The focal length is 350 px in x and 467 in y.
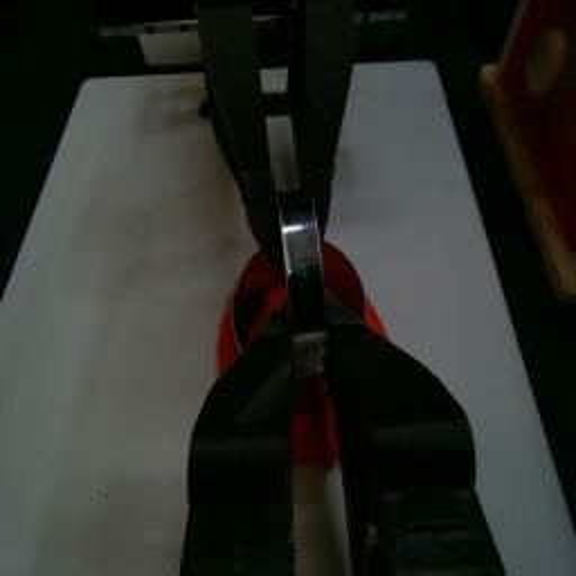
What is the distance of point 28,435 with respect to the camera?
0.530ft

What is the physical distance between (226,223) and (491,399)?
0.152 meters

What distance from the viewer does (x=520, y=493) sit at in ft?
0.466

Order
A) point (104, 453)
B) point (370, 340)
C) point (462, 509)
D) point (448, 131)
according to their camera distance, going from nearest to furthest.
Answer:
point (462, 509) → point (370, 340) → point (104, 453) → point (448, 131)

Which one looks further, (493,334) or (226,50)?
(493,334)

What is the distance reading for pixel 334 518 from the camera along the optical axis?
142mm

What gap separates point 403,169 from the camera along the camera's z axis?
0.217m

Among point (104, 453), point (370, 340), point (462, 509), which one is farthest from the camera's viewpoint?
point (104, 453)

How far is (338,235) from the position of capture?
199 millimetres

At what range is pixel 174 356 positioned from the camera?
0.571 feet

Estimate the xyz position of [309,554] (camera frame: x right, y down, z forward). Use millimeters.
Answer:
(9, 78, 137)

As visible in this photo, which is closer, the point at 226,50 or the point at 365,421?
the point at 365,421

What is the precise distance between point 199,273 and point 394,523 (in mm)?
149

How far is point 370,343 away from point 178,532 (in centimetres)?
9.9

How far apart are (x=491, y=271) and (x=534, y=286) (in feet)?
0.075

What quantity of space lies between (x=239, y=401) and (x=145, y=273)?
0.134 m

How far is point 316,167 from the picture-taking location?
130mm

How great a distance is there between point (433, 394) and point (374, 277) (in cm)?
11.0

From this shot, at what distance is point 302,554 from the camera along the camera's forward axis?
137mm

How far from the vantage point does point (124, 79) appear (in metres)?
0.266

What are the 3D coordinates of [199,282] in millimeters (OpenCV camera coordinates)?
(-47, -3, 191)

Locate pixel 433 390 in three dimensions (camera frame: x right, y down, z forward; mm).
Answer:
(34, 18, 82)

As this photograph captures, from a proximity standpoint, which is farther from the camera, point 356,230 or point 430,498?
point 356,230
